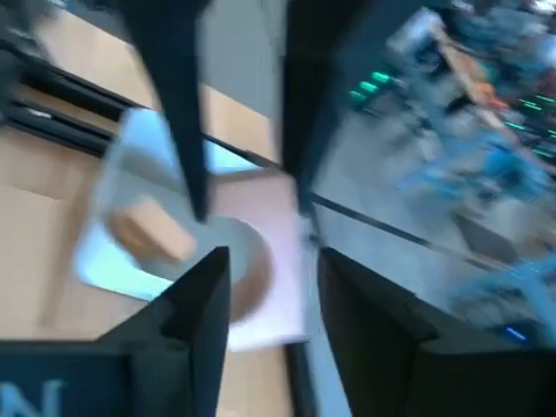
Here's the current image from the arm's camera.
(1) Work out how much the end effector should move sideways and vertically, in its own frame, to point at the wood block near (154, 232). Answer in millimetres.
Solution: left 75 mm and down 72 mm
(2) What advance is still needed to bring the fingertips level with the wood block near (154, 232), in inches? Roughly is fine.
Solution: 7 in
